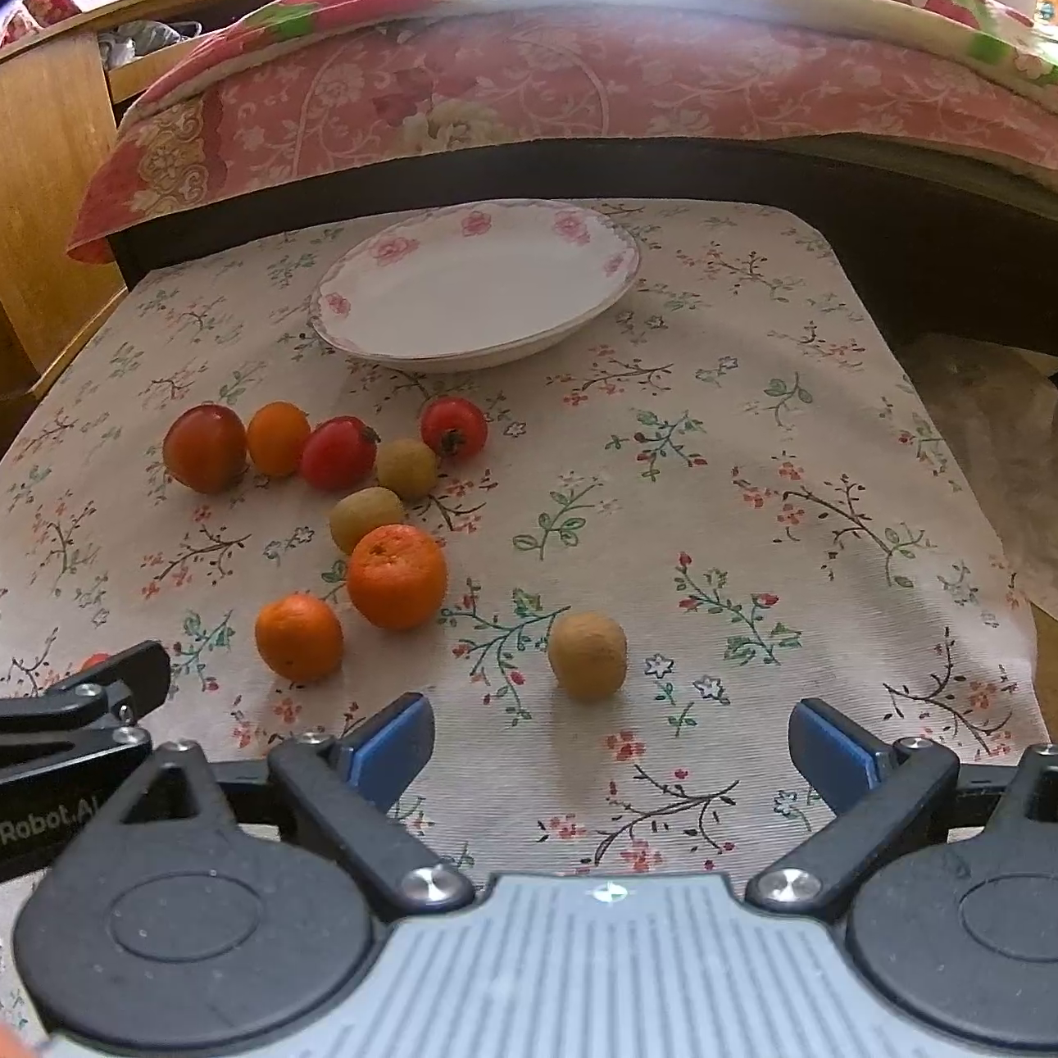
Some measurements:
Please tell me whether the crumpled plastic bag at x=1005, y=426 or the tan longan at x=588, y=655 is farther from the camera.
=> My answer is the crumpled plastic bag.
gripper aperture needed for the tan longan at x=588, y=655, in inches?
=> Approximately 1 inch.
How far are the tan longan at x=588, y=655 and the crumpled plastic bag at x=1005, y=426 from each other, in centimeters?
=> approx 68 centimeters
